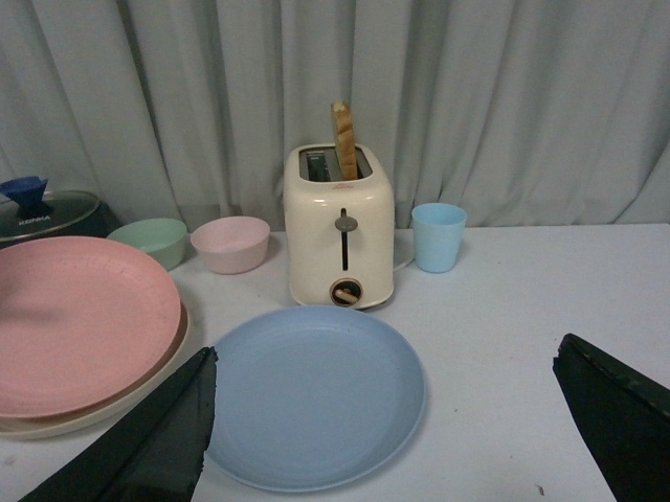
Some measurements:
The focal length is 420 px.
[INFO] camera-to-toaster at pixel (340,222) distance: 45 cm.
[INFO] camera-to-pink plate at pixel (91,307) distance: 49 cm.
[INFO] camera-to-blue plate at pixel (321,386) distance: 42 cm.
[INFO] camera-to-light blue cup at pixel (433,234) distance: 58 cm.
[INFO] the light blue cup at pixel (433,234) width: 7 cm.
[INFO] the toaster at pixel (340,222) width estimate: 13 cm.
